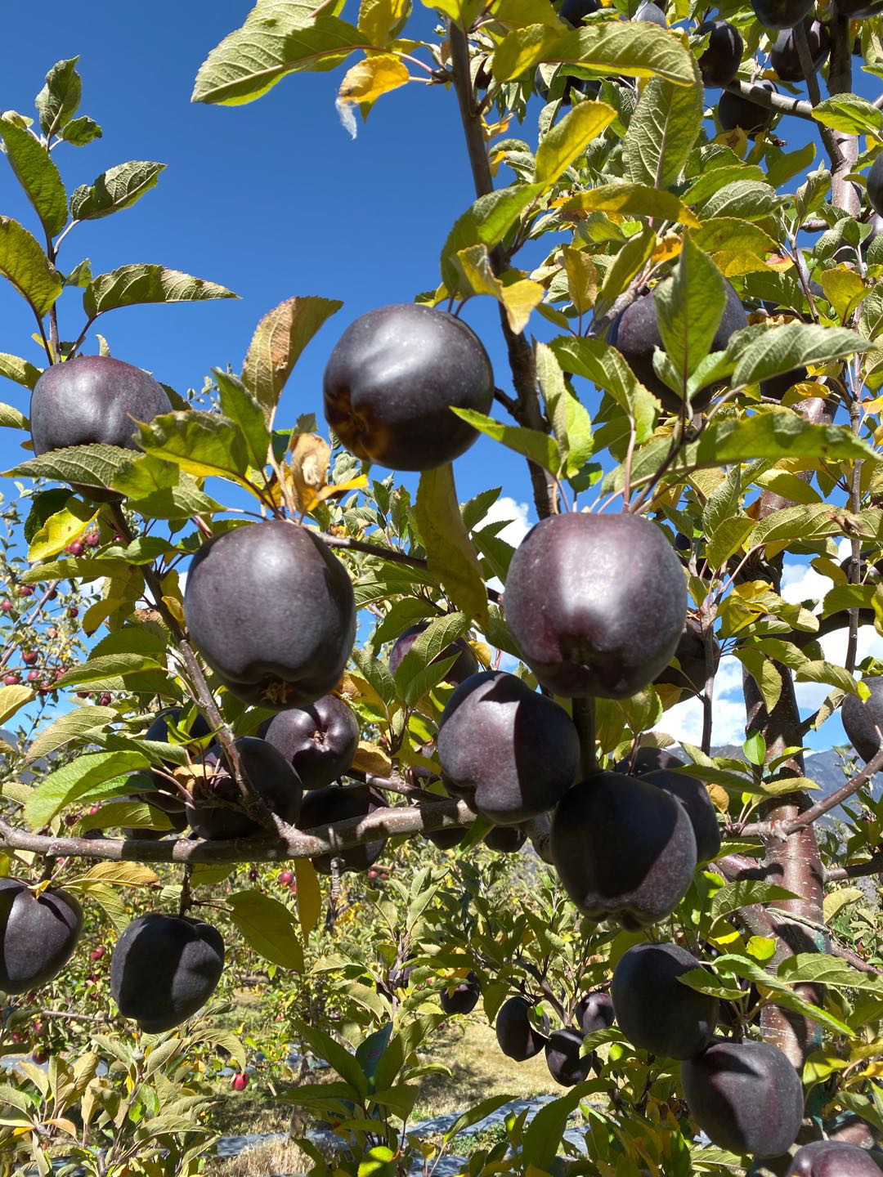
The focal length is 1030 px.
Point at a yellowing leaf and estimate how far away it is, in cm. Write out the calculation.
Position in the image: (630, 203)
Endpoints: (553, 201), (693, 213)
Size in the image = √((693 − 553)² + (213 − 201)²) = 141 px
Physical size ≈ 6.8 cm
Distance from the camera = focal length × physical size ÷ size in the image = 1030 × 6.8 ÷ 141 = 49.7 cm
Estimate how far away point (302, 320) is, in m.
0.488
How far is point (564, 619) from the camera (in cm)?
42.9
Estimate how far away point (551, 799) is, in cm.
50.0
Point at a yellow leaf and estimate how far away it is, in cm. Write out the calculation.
Position in the image: (450, 543)
Endpoints: (427, 470), (479, 628)
Size in the image = √((479 − 427)² + (628 − 470)²) = 166 px
Physical size ≈ 8.2 cm
Distance from the camera = focal length × physical size ÷ size in the image = 1030 × 8.2 ÷ 166 = 50.9 cm
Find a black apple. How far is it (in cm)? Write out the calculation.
Position in the image: (594, 604)
Endpoints: (580, 515), (611, 698)
Size in the image = √((611 − 580)² + (698 − 515)²) = 186 px
Physical size ≈ 7.8 cm
Distance from the camera = focal length × physical size ÷ size in the image = 1030 × 7.8 ÷ 186 = 43.2 cm
